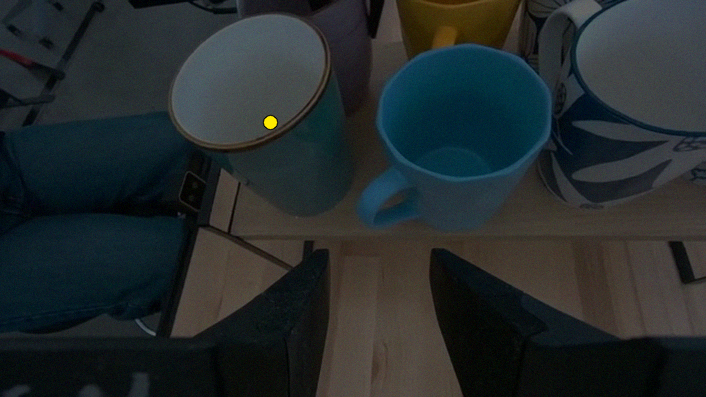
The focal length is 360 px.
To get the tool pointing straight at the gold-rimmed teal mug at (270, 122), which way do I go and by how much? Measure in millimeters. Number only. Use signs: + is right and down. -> [-53, -27]
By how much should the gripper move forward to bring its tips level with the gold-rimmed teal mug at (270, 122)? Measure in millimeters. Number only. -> 97
